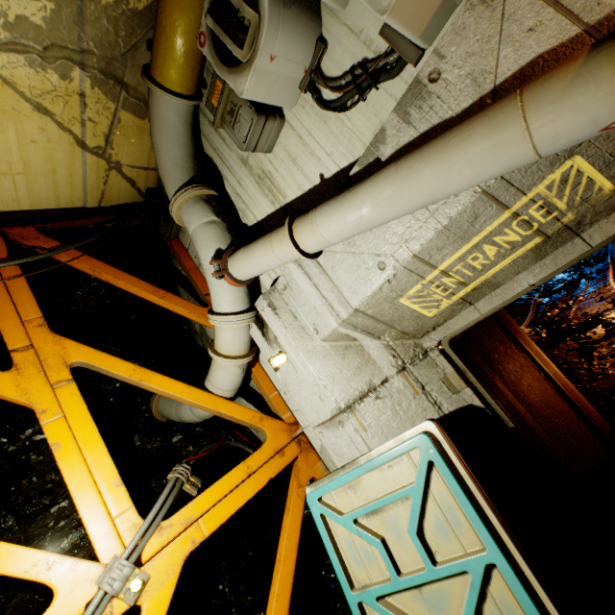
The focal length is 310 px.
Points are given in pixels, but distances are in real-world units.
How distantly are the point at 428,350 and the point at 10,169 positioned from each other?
5418 millimetres

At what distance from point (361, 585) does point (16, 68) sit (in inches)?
239

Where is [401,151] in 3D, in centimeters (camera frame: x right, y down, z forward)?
(67, -111, 219)

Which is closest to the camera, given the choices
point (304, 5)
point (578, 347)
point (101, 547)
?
point (304, 5)

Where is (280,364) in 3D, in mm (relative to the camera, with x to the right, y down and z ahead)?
(-317, 663, 3564)

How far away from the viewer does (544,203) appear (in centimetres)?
196

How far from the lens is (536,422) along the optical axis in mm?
3164

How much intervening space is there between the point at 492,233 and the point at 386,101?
4.39 feet

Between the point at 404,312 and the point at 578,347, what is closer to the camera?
the point at 404,312

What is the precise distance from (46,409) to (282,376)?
8.25 feet

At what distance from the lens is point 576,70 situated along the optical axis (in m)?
1.28

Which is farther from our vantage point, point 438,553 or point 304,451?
point 304,451

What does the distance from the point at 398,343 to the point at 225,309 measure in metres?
2.04

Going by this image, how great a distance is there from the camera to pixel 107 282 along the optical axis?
15.6ft

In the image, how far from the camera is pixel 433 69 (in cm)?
192

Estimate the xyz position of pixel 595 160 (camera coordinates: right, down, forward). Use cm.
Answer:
(163, -83, 175)

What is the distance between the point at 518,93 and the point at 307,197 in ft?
6.73

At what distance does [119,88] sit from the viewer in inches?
151

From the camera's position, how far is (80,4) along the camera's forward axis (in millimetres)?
3049

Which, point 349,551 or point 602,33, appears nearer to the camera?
point 602,33

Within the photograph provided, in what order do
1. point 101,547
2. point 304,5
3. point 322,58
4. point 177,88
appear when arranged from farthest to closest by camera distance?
point 177,88, point 101,547, point 322,58, point 304,5

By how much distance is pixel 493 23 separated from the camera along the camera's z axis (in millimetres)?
1679

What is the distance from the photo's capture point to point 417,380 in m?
3.08
